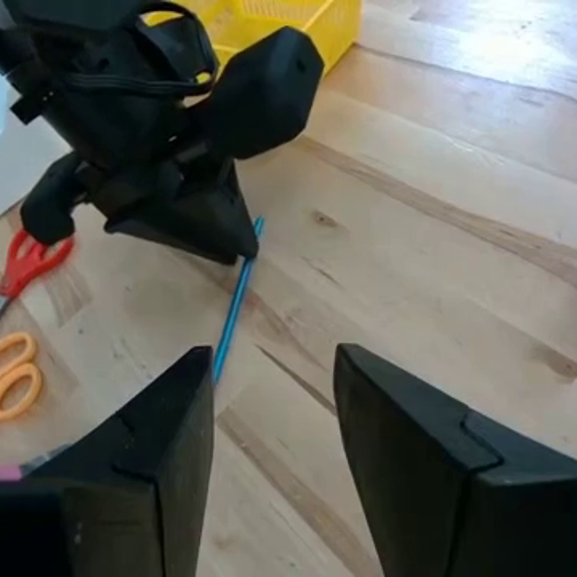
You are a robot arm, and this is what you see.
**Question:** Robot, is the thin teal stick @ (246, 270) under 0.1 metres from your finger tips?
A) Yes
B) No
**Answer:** B

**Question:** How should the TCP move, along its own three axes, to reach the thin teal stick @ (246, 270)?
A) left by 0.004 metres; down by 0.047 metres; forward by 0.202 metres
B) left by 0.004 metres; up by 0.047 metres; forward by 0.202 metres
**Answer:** A

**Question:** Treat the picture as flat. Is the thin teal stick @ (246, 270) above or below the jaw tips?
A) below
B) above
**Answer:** B

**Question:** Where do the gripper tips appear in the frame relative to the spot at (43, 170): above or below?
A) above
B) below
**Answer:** B

